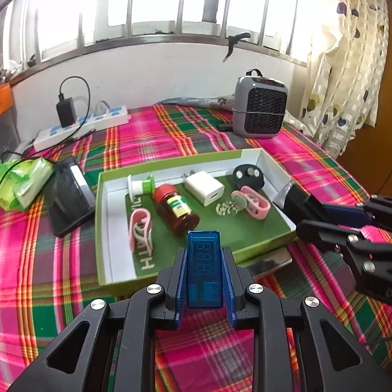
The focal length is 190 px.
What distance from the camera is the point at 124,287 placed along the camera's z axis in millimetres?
132

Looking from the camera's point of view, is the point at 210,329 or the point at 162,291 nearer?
the point at 162,291

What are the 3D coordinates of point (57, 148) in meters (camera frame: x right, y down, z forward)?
(-0.315, -0.112, 0.328)

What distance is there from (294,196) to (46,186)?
33.3 cm

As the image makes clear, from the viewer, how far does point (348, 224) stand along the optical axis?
0.118m

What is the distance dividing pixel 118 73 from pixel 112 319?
1.820ft

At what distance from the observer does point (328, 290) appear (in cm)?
15.3

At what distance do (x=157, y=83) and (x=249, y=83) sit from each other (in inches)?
11.89

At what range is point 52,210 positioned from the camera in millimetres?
198

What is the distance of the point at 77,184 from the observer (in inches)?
9.21

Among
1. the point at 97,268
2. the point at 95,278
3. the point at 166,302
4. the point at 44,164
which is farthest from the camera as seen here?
the point at 44,164

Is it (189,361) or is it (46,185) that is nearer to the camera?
(189,361)

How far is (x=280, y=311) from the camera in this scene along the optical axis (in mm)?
58

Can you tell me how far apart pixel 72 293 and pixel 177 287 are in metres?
0.145

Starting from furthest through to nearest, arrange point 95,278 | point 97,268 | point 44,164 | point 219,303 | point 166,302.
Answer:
point 44,164 > point 95,278 > point 97,268 > point 219,303 > point 166,302

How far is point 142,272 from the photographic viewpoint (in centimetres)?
16.4

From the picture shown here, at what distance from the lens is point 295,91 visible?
596 mm

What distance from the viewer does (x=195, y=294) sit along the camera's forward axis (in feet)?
0.326

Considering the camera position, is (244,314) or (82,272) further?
(82,272)

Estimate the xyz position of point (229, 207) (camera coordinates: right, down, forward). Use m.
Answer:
(0.042, 0.014, 0.229)

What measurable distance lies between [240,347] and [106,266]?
143mm

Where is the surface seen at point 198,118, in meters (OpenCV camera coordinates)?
(0.005, -0.190, 0.430)

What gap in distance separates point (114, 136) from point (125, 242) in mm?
258
